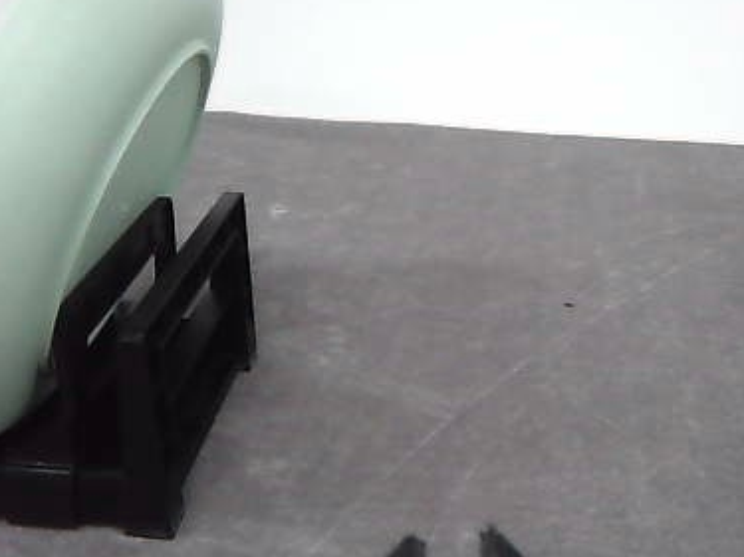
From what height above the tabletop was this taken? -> Around 214 millimeters.
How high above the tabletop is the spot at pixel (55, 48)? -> Around 159 millimeters.
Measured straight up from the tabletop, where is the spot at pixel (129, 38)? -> Around 158 millimeters.
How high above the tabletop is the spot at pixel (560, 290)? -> Around 0 millimeters.
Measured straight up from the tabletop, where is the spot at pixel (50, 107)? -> Around 146 millimeters.
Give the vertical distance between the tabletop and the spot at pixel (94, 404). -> Around 39 millimeters.
